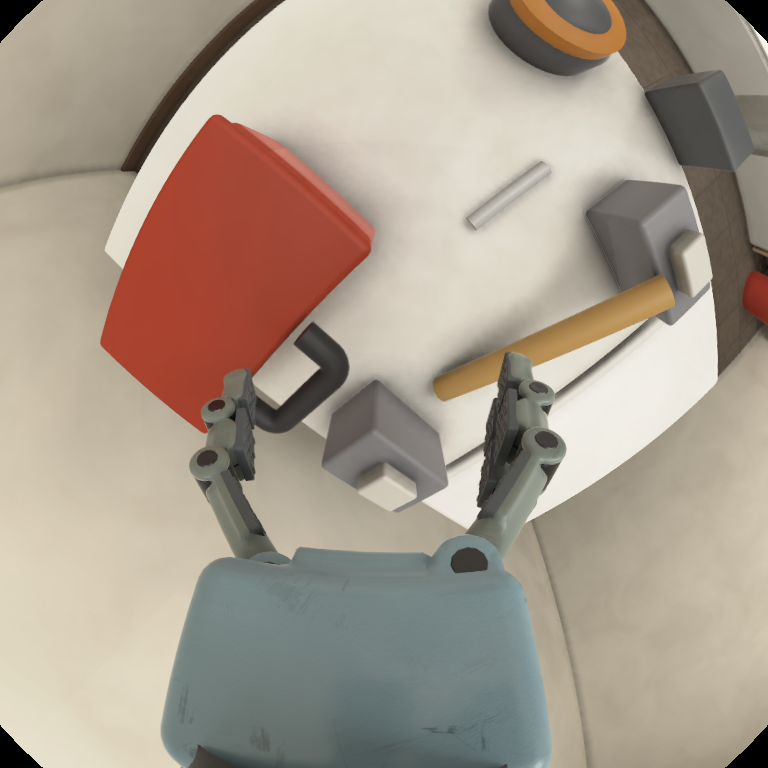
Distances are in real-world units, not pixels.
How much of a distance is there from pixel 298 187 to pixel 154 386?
20.3 cm

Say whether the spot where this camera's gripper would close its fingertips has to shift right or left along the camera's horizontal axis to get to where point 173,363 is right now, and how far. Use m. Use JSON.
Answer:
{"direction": "left", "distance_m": 0.162}

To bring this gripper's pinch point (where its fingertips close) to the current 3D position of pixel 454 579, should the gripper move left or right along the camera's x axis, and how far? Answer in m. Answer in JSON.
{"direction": "right", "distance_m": 0.018}

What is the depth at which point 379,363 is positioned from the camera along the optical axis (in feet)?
1.111

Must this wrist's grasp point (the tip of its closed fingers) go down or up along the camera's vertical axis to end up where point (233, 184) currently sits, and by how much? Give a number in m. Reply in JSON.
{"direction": "up", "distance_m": 0.118}

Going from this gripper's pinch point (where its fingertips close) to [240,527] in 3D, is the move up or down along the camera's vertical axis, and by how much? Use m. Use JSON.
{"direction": "down", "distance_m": 0.037}

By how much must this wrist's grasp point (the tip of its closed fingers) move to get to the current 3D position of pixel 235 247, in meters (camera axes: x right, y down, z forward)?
(-0.086, -0.085, 0.016)

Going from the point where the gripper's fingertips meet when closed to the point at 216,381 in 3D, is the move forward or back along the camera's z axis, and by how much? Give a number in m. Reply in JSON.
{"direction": "forward", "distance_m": 0.069}

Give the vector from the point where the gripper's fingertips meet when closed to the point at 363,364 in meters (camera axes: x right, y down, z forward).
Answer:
(-0.017, -0.023, 0.194)

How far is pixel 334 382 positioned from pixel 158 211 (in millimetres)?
171

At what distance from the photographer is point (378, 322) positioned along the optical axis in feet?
1.024

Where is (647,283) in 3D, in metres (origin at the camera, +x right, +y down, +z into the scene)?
(0.218, -0.083, 0.181)

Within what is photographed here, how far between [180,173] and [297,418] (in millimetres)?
191

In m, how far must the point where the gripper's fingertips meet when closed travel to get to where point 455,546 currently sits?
0.097

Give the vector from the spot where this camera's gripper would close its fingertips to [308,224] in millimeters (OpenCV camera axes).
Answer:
(-38, -92, 11)

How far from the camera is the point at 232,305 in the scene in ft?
0.598

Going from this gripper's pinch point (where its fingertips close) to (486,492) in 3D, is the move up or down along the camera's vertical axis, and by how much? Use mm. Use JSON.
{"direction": "down", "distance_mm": 39}

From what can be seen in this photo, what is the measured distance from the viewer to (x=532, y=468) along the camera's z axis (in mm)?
76

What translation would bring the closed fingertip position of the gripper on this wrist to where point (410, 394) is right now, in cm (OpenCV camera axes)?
(3.6, 1.1, 21.6)

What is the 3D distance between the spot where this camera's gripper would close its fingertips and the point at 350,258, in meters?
0.079
